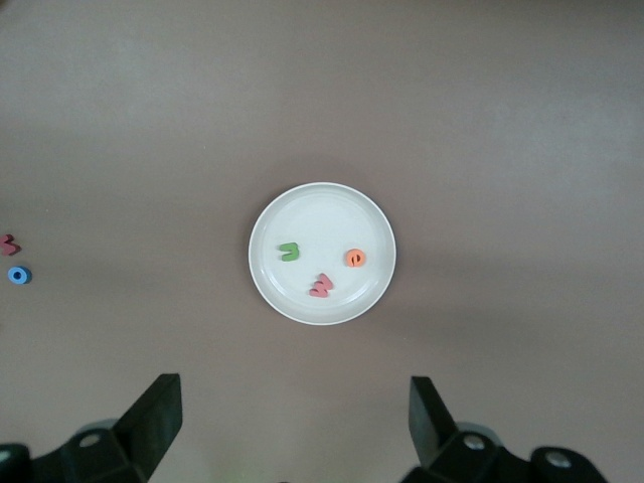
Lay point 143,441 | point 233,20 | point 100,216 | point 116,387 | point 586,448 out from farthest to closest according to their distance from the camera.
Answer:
point 586,448 > point 116,387 > point 100,216 > point 233,20 > point 143,441

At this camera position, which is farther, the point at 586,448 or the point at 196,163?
the point at 586,448

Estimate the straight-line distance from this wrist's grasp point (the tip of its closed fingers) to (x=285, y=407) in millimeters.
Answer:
482

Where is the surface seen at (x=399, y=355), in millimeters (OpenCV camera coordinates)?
(114, 170, 586)

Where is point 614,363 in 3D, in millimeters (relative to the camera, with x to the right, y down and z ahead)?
(449, 187, 597)

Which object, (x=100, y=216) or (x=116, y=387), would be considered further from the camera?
(x=116, y=387)

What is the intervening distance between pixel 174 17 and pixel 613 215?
64.5 cm

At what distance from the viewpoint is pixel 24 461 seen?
0.332 ft

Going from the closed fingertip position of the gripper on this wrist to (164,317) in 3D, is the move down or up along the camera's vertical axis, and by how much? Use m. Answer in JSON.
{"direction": "down", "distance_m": 0.049}

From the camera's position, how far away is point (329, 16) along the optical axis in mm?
481

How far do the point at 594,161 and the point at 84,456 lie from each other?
631mm

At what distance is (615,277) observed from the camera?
56.6 centimetres

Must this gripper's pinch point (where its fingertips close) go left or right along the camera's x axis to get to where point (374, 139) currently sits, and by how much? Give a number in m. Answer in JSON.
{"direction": "right", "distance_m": 0.077}

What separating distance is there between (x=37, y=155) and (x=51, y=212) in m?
0.08

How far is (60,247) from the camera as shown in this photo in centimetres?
53.7

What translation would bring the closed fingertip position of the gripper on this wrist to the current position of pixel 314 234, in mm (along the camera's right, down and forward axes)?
(-3, -71, 374)

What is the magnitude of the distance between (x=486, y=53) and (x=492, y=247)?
0.842 feet

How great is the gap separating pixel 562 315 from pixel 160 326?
1.958 feet

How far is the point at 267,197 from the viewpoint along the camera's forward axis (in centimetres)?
52.9

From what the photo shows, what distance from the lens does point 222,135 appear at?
1.672 ft

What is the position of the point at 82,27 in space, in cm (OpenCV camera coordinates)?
(-30.0, -26.7, 47.8)

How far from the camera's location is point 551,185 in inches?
21.04

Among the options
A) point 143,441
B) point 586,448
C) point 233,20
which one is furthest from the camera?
point 586,448

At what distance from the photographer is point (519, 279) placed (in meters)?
0.56

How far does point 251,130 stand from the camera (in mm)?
509

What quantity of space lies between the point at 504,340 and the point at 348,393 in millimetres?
250

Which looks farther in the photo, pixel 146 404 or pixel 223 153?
pixel 223 153
